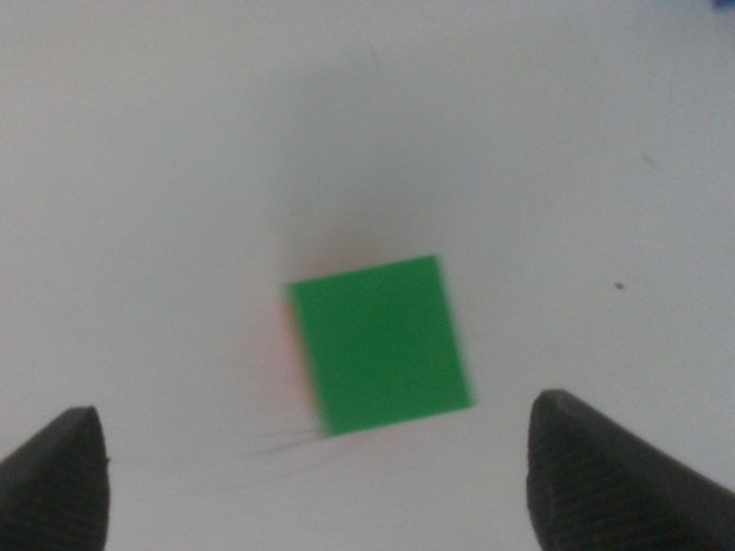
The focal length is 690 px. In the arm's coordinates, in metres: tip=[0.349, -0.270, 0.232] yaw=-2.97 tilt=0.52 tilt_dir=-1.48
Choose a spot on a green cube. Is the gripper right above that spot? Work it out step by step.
Green cube: pixel (378, 343)
Going straight down, the gripper lands at: (312, 415)
Gap right in the picture ≈ 0.020 m
Gap up in the picture ≈ 0.019 m
Picture right, in the arm's axes = (cos(yaw), sin(yaw)) = (cos(-2.97), sin(-2.97)) = (-0.985, -0.171)
Picture up, in the arm's axes = (-sin(yaw), cos(yaw)) = (0.171, -0.985)
Move = gap right × picture right + gap up × picture up = 0.020 × (-0.985, -0.171) + 0.019 × (0.171, -0.985) = (-0.016, -0.022) m
Target = tip + move = (0.349, -0.270) + (-0.016, -0.022) = (0.333, -0.292) m
Distance to move = √((-0.016)² + (-0.022)²) = 0.027 m
Lined up (within 0.02 m)? 0.027 ≥ 0.02, so no
